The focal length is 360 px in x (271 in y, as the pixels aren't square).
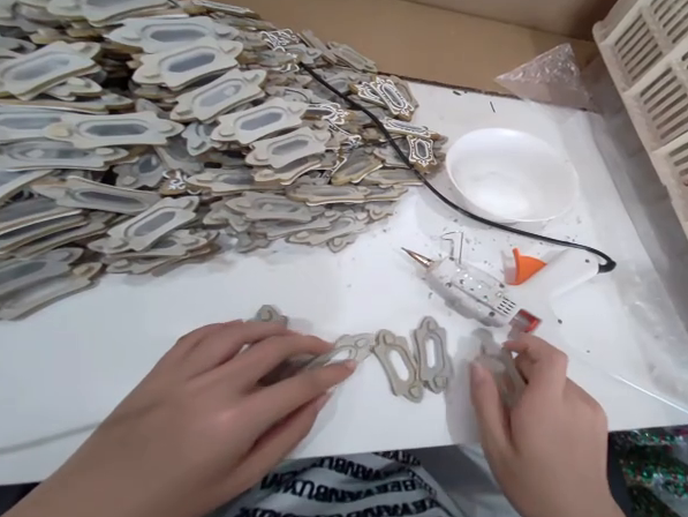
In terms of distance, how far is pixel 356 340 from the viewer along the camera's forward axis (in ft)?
0.85

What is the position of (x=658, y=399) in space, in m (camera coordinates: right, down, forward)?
(0.237, 0.147, 0.241)

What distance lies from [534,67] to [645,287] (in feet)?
1.07

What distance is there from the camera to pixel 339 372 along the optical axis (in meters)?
0.23

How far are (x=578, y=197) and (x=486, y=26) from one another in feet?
1.04

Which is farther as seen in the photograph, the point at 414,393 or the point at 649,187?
the point at 649,187

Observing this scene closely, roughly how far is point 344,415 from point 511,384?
0.349 feet

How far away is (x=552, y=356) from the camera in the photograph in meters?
0.19

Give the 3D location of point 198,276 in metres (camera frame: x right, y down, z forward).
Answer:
(-0.090, 0.014, 0.281)

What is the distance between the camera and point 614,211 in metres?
0.30

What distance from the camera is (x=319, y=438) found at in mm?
246

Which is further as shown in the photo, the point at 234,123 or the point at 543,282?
the point at 543,282

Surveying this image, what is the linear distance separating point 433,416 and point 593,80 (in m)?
0.48

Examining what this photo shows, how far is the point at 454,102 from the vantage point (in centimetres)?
34.0

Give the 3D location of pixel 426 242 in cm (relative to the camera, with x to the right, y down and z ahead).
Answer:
(6.6, -1.7, 28.9)

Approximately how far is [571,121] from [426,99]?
0.549ft

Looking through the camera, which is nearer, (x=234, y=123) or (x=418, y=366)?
(x=234, y=123)

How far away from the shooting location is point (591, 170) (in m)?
0.31

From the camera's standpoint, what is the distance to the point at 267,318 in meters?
0.26

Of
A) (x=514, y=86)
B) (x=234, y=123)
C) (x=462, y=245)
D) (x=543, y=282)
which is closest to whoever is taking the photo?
(x=234, y=123)

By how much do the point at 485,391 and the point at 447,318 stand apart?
2.77 inches

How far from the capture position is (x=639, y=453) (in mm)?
839

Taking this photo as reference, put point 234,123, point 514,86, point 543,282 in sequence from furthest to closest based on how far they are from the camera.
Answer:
point 514,86 → point 543,282 → point 234,123
